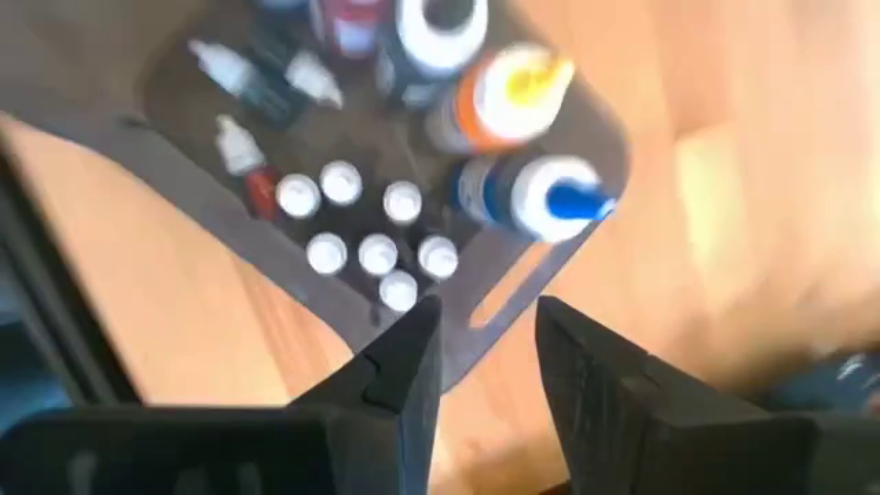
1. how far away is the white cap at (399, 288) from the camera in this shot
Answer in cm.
approximately 22.6 centimetres
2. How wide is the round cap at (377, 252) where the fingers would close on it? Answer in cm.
approximately 1.9 centimetres
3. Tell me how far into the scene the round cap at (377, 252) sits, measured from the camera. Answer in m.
approximately 0.217 metres
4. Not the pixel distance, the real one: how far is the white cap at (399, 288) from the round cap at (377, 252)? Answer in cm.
approximately 2.3 centimetres
